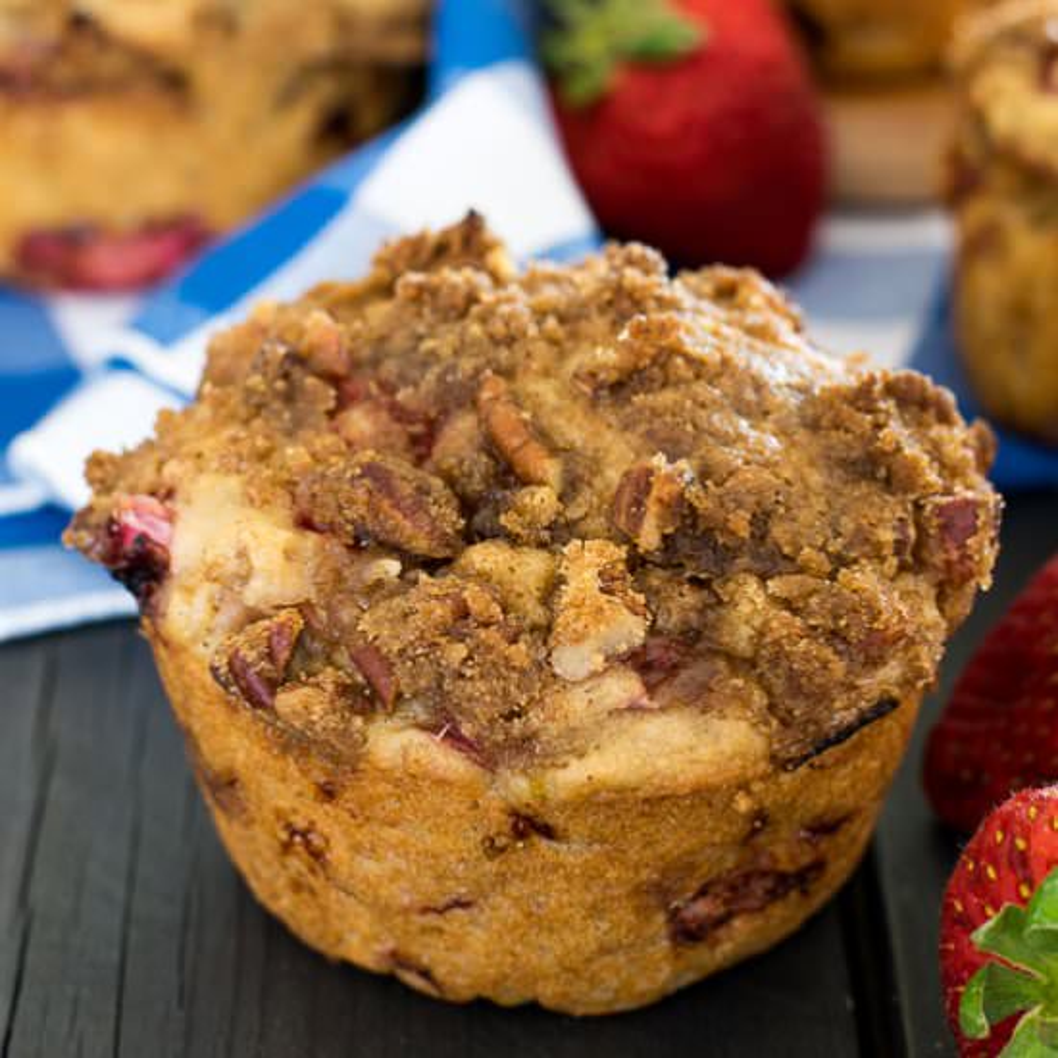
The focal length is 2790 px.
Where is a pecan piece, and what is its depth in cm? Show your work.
Location: (383, 504)
Edge pixels: (304, 483), (462, 526)
Size in the image = sqrt((462 - 304)**2 + (526 - 483)**2) = 164 px
Physical size ~ 1.4 cm
Depth = focal length * physical size / size in the image = 2790 * 1.4 / 164 = 23.8 cm
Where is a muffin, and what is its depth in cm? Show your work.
Location: (545, 608)
Edge pixels: (68, 539), (953, 624)
Size in the image = sqrt((953 - 68)**2 + (624 - 539)**2) = 889 px
Physical size ~ 7.8 cm
Depth = focal length * physical size / size in the image = 2790 * 7.8 / 889 = 24.5 cm
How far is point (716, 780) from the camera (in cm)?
23.5
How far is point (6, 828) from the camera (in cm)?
28.5
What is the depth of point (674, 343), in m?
0.248
